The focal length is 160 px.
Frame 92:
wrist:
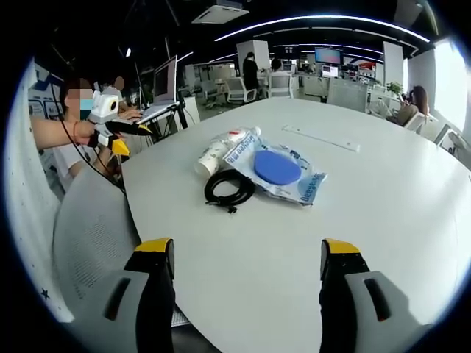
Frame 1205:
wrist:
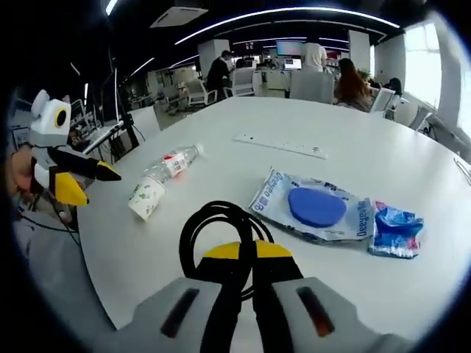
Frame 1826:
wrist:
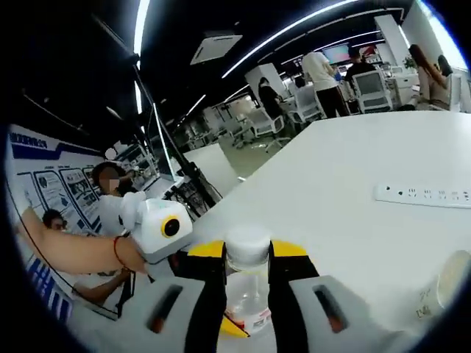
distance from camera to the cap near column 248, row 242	97 millimetres.
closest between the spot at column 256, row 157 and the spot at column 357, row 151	The spot at column 357, row 151.
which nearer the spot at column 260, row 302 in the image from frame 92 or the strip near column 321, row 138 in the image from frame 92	The spot at column 260, row 302 in the image from frame 92.
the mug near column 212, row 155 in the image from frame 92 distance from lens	367 millimetres.
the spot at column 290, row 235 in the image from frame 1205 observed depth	223 millimetres.
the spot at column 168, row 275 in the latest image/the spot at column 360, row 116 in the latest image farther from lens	The spot at column 360, row 116 in the latest image.
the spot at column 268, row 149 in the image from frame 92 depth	367 millimetres.
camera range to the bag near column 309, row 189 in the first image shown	280 millimetres.
